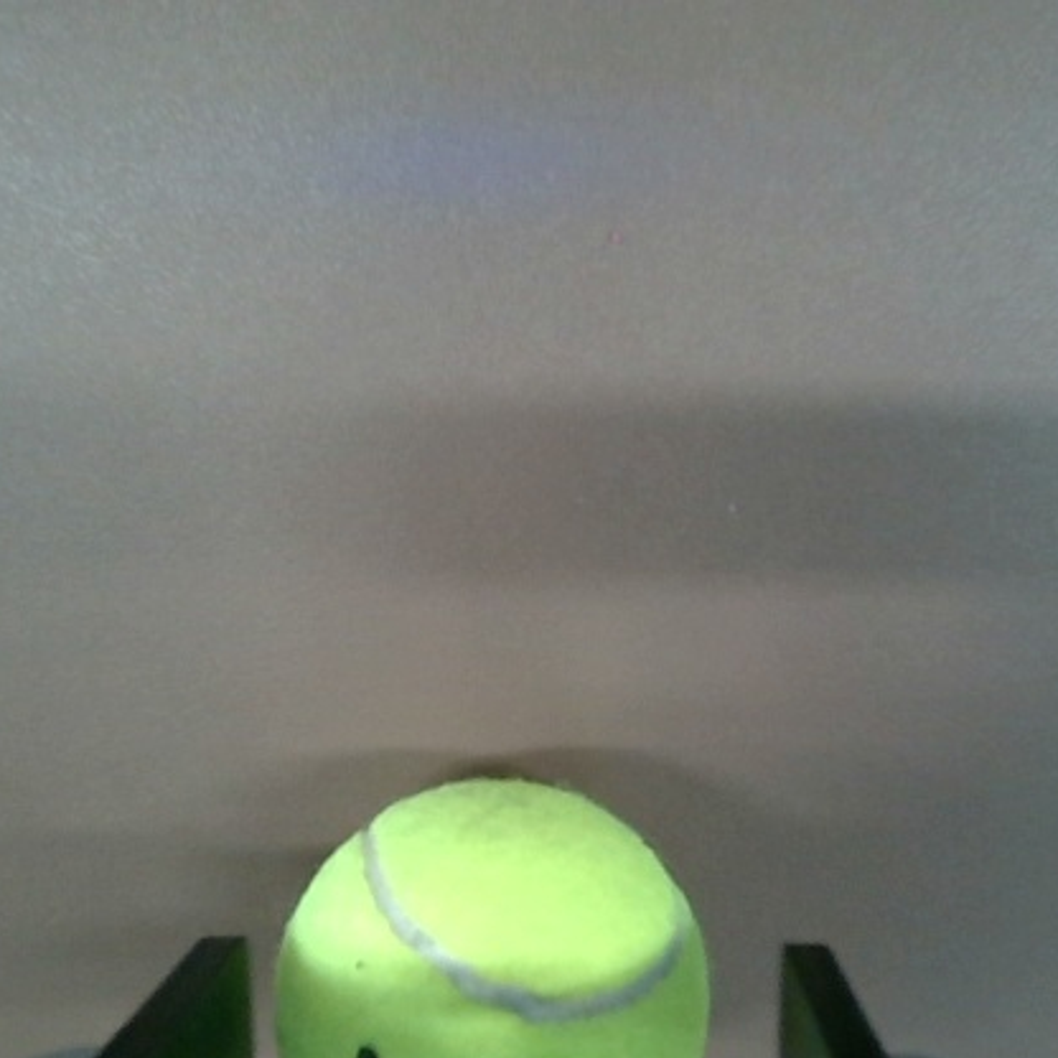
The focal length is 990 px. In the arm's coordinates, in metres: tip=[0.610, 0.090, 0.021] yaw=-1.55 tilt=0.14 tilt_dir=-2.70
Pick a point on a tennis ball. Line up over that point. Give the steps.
Tennis ball: pixel (494, 960)
Spot straight below the gripper: (523, 972)
Gap right in the picture ≈ -0.004 m
Gap up in the picture ≈ 0.023 m
Picture right, in the arm's axes = (cos(yaw), sin(yaw)) = (cos(-1.55), sin(-1.55)) = (0.021, -1.000)
Picture up, in the arm's axes = (-sin(yaw), cos(yaw)) = (1.000, 0.021)
Move = gap right · picture right + gap up · picture up = -0.004 · (0.021, -1.000) + 0.023 · (1.000, 0.021) = (0.023, 0.004) m
New position = tip + move = (0.610, 0.090) + (0.023, 0.004) = (0.633, 0.094) m
Length of the move = √(0.023² + 0.004²) = 0.023 m
Lined up before moving (within 0.02 m)? 0.023 ≥ 0.02, so no
